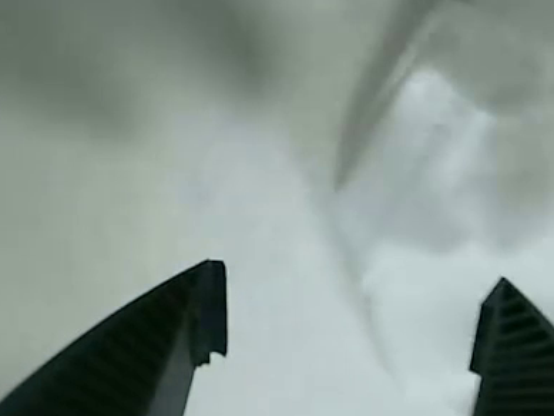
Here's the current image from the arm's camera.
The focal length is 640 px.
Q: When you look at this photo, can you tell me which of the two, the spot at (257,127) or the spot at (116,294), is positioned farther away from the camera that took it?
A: the spot at (116,294)
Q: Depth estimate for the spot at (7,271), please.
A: 0.171 m
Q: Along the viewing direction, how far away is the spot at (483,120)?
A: 0.140 m
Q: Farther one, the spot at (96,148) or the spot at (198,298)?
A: the spot at (96,148)
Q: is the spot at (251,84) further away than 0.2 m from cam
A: no
